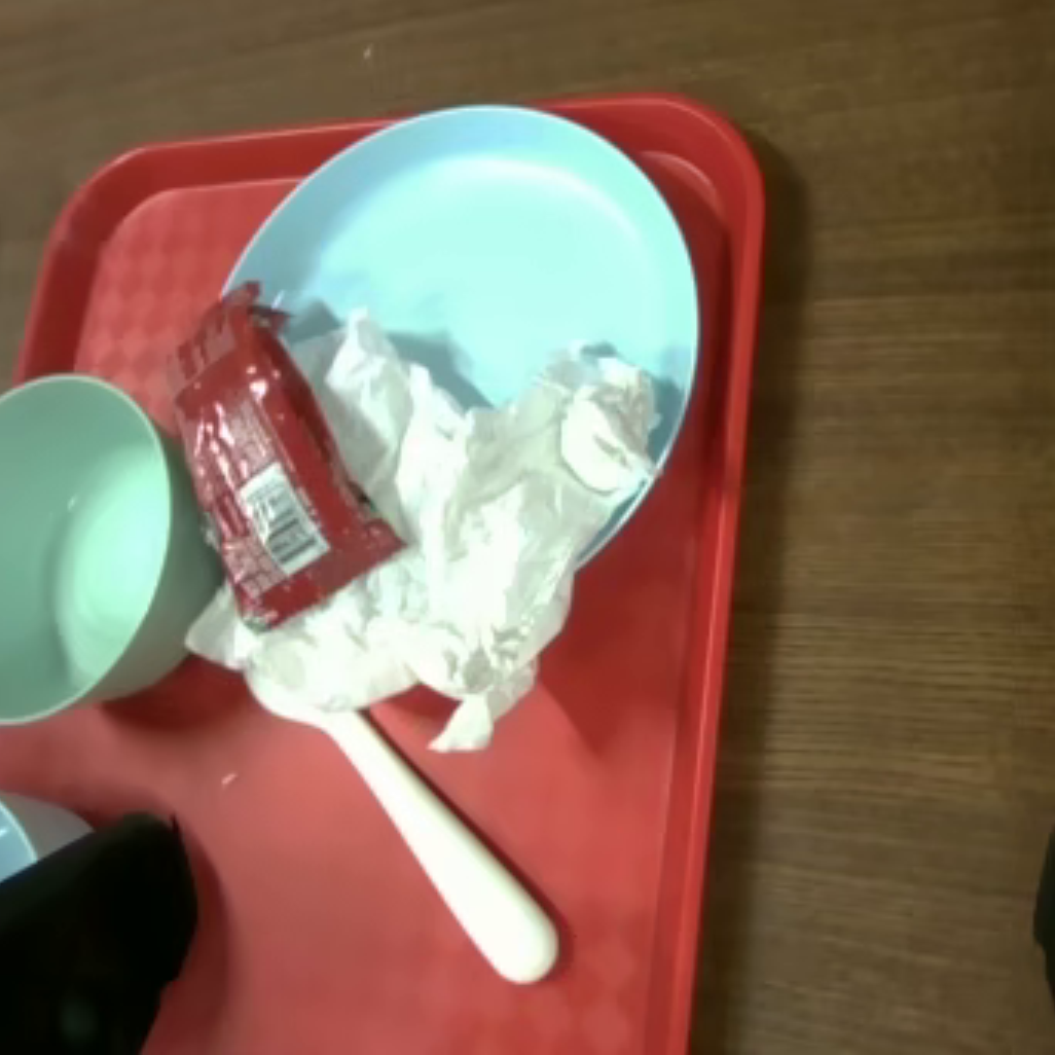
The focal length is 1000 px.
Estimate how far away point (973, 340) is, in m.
0.30
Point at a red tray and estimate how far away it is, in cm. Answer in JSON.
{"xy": [331, 967], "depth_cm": 31.4}
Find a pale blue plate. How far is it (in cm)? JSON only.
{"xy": [482, 226], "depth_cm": 35.7}
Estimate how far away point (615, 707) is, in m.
0.30
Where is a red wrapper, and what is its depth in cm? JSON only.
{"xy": [297, 525], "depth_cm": 31.0}
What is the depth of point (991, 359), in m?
0.30
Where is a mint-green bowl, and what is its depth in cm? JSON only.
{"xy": [57, 556], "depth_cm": 38.5}
